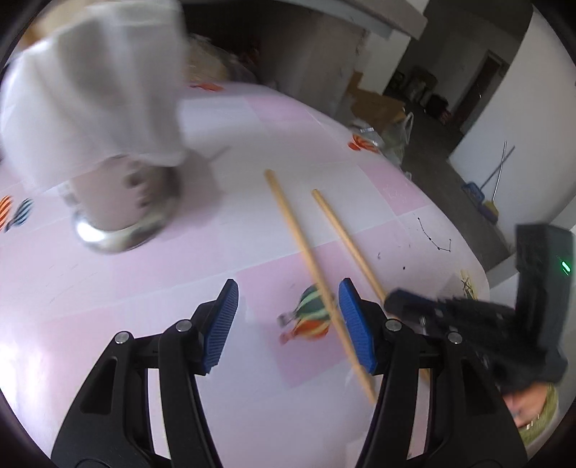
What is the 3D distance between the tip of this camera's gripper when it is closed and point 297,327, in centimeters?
4.2

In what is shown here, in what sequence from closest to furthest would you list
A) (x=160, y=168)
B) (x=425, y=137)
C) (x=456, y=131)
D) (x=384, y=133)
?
(x=160, y=168)
(x=384, y=133)
(x=425, y=137)
(x=456, y=131)

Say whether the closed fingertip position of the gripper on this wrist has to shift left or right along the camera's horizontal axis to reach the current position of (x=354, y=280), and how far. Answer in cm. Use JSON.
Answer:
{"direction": "right", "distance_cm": 5.7}

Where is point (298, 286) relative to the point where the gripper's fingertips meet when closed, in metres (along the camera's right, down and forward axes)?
(0.007, 0.010, 0.037)

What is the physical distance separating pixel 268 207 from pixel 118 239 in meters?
0.136

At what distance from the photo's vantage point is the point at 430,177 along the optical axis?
1.515 m

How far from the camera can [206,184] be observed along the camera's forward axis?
7.83 inches

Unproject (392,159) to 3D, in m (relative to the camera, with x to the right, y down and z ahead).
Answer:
(0.595, -0.402, 1.140)

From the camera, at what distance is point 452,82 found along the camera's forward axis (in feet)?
8.609

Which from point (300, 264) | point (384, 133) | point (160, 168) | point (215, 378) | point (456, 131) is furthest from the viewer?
point (456, 131)

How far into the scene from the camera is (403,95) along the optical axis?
3.190m

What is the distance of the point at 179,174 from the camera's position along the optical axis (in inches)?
7.75

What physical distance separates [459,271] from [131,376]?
0.339 m

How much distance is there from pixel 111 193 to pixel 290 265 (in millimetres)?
146

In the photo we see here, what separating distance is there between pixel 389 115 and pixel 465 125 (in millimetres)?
3906

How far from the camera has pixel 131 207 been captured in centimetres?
13.2

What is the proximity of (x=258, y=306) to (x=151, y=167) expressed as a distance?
0.126 m

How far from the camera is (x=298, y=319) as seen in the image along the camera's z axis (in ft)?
0.501

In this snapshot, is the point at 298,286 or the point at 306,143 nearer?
the point at 298,286

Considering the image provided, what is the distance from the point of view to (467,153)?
5.486 feet

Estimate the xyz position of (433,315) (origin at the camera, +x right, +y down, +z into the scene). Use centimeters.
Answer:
(10.7, 6.5, 13.0)

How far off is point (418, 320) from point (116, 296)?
228 millimetres

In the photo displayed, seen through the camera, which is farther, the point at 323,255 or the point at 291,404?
the point at 323,255

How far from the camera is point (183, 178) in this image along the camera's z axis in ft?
0.643

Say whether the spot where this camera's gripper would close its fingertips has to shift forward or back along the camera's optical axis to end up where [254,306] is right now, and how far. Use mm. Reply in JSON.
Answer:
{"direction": "forward", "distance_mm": 20}

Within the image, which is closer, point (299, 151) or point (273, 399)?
point (273, 399)

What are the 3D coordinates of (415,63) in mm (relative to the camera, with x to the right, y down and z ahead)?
(2471, -3243, 2875)
